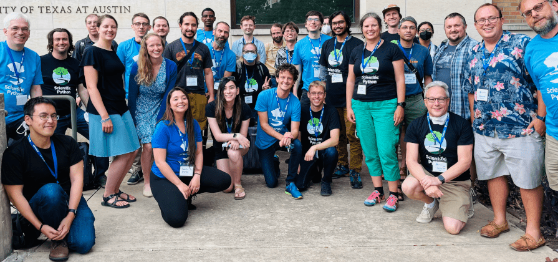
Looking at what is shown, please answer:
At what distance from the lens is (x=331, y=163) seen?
541 centimetres

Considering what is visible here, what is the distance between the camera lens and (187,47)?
19.5 ft

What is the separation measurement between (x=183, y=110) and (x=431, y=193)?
2406 millimetres

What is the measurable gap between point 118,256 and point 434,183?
8.77 ft

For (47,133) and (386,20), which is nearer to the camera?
(47,133)

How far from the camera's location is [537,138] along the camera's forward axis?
372 cm

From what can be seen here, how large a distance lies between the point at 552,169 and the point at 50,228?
3.72 metres

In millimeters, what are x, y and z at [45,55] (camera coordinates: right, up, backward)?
(-2685, 865, -5471)

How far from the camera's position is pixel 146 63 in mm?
4892

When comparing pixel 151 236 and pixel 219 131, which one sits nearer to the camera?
pixel 151 236

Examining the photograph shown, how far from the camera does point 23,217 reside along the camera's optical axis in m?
3.75

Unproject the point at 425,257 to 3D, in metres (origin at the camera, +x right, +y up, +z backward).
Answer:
(1.10, -0.95, -3.59)

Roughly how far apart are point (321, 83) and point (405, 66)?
3.14ft

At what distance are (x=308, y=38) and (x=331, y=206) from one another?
8.34 feet

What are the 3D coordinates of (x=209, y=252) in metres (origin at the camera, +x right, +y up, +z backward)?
(-0.54, -0.94, -3.70)

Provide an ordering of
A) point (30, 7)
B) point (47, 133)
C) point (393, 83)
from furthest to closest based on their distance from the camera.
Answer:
point (30, 7), point (393, 83), point (47, 133)

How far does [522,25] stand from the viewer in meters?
9.08

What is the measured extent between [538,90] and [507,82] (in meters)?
0.22

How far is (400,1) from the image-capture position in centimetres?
886

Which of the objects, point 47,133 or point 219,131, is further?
point 219,131

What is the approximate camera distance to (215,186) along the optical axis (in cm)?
483

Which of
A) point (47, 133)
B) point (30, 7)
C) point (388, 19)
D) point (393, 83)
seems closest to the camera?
point (47, 133)

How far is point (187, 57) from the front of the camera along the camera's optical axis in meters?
5.87
